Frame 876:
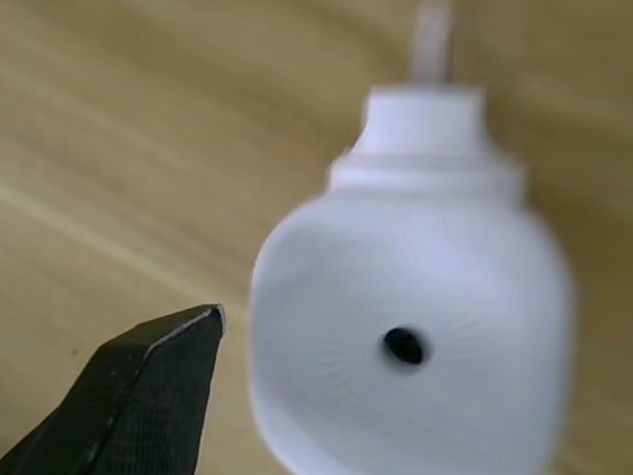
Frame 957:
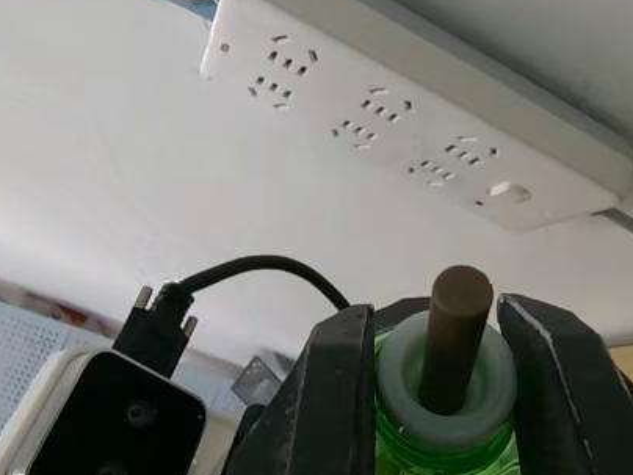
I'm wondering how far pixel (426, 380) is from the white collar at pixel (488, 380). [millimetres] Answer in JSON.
{"result_mm": 9}
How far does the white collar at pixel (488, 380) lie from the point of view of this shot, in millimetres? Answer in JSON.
{"result_mm": 84}
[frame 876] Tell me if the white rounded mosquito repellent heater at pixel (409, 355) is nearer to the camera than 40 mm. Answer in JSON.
{"result": false}
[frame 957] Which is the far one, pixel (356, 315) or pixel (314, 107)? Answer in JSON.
{"result": "pixel (314, 107)"}
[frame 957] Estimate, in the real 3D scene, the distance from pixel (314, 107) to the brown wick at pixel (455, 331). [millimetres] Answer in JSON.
{"result_mm": 196}
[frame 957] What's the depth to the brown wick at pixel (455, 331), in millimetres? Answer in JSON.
{"result_mm": 73}
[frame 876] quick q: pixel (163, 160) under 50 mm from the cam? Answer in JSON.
{"result": false}
